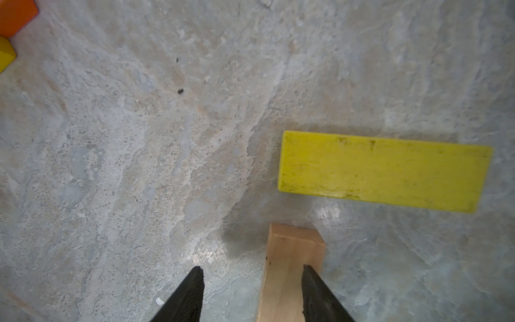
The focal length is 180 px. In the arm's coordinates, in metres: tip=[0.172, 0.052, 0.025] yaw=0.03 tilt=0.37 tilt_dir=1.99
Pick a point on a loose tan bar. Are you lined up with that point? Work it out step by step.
Loose tan bar: at (289, 250)
Going straight down, the gripper lands at: (255, 251)
Error right in the image ≈ 0.020 m
Error up in the image ≈ 0.010 m
Image right, in the arm's axes = (cos(yaw), sin(yaw)) = (cos(0.03), sin(0.03)) = (1.000, 0.030)
Image up, in the arm's axes = (-sin(yaw), cos(yaw)) = (-0.030, 1.000)
Move = error right · image right + error up · image up = 0.020 · (1.000, 0.030) + 0.010 · (-0.030, 1.000) = (0.020, 0.011) m
Goal = tip + move = (0.172, 0.052) + (0.020, 0.011) = (0.192, 0.063) m
Distance to move = √(0.020² + 0.011²) = 0.023 m
Lined up (within 0.02 m)? 0.023 ≥ 0.02, so no
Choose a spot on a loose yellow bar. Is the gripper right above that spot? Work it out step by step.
Loose yellow bar: at (385, 169)
Going straight down, the gripper lands at: (255, 251)
Error right in the image ≈ 0.064 m
Error up in the image ≈ 0.052 m
Image right, in the arm's axes = (cos(yaw), sin(yaw)) = (cos(0.03), sin(0.03)) = (1.000, 0.030)
Image up, in the arm's axes = (-sin(yaw), cos(yaw)) = (-0.030, 1.000)
Move = error right · image right + error up · image up = 0.064 · (1.000, 0.030) + 0.052 · (-0.030, 1.000) = (0.062, 0.054) m
Goal = tip + move = (0.172, 0.052) + (0.062, 0.054) = (0.234, 0.106) m
Distance to move = √(0.062² + 0.054²) = 0.082 m
Lined up (within 0.02 m)? 0.082 ≥ 0.02, so no
